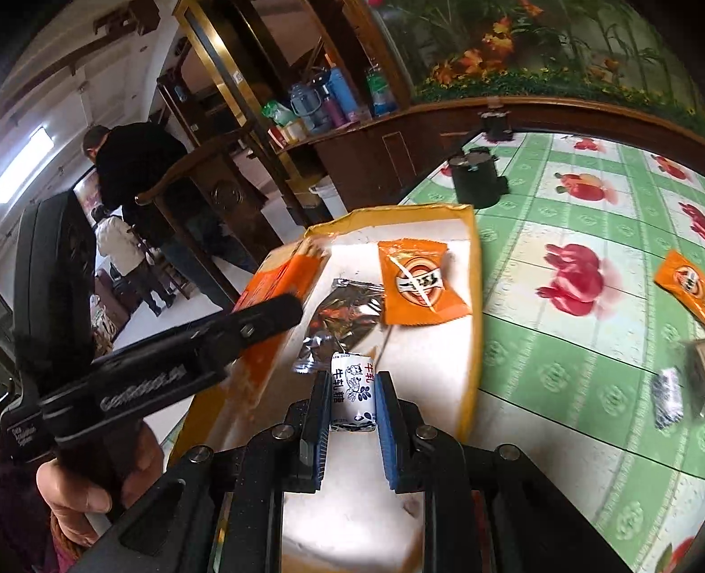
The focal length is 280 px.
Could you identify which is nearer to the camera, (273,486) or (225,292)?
(273,486)

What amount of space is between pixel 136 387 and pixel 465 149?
1.802ft

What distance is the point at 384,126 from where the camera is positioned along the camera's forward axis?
1245 mm

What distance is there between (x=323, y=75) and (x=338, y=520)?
188.4cm

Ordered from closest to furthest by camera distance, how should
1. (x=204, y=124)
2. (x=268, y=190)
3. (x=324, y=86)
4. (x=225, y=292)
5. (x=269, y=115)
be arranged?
(x=225, y=292) < (x=324, y=86) < (x=269, y=115) < (x=204, y=124) < (x=268, y=190)

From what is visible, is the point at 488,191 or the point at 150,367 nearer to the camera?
the point at 150,367

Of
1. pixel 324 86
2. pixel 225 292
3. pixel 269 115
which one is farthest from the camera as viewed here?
pixel 269 115

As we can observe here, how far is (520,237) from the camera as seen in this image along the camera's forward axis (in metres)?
0.238

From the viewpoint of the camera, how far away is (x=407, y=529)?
105 mm

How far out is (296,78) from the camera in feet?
5.121

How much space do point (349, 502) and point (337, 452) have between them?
37 millimetres

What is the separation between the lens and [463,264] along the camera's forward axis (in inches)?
9.13

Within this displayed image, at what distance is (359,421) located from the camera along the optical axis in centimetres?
10.3

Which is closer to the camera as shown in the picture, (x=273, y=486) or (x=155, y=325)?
(x=273, y=486)

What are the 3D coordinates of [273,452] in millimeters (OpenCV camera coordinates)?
(-22, 45, 64)

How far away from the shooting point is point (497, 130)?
42.7 centimetres

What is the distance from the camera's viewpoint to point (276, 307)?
0.448ft

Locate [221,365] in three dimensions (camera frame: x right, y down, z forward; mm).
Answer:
(-46, 27, 86)

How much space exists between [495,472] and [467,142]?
0.562 metres

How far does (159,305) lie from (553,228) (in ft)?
11.794

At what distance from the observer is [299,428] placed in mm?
78

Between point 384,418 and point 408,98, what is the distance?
1.493 m

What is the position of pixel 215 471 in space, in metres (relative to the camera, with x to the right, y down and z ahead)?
(-0.039, 0.052, 0.058)
